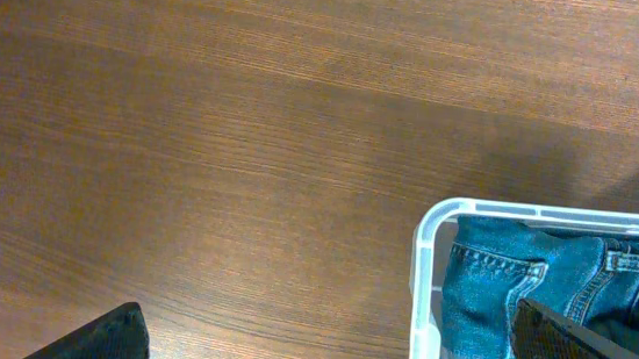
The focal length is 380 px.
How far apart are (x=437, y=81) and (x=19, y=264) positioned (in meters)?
0.485

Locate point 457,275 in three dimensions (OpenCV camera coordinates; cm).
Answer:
(10.3, 7.2, 27.6)

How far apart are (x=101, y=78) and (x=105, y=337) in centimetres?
41.4

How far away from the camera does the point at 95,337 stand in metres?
0.077

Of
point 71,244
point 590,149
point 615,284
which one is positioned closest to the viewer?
point 615,284

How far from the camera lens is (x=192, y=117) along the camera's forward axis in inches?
15.98

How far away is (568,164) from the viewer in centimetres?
36.8

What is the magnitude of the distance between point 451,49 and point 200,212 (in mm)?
310

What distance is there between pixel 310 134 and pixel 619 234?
0.274 metres

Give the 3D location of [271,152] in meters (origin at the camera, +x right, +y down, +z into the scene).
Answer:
(-0.050, -0.028, 0.396)

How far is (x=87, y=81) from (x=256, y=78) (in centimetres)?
18.7

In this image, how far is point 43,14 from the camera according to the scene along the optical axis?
429 millimetres

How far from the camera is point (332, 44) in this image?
0.398m

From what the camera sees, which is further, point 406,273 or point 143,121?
point 143,121

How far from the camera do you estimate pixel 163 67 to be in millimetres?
412

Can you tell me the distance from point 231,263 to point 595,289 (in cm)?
31.7

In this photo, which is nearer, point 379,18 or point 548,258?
point 548,258

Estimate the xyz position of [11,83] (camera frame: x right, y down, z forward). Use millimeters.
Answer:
(-340, -106, 427)

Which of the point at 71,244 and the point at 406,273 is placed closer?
the point at 406,273

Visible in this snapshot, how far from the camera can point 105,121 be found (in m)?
0.414

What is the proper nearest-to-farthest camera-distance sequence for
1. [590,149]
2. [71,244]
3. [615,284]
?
[615,284] → [590,149] → [71,244]

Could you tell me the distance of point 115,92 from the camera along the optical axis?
16.35 inches

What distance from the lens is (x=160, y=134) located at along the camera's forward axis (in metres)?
0.408
